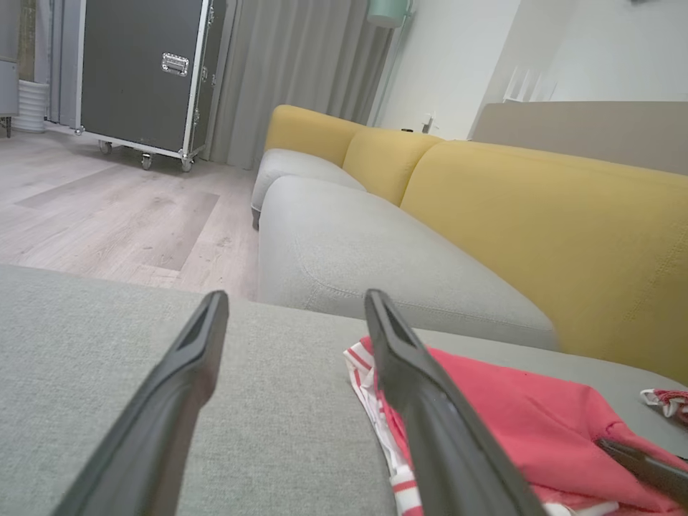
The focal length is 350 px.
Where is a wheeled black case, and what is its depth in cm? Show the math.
Location: (143, 72)
Edges: (82, 77), (199, 86)
Apparent span = √((199 - 82)² + (86 - 77)²) = 117 px
Actual span ≈ 70.9 cm
Depth = focal length × actual span / apparent span = 350 × 70.9 / 117 = 212.1 cm
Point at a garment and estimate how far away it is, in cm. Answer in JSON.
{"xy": [516, 423], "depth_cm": 22.9}
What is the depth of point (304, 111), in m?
2.63
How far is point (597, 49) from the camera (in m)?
1.38
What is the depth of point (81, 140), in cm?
271.7
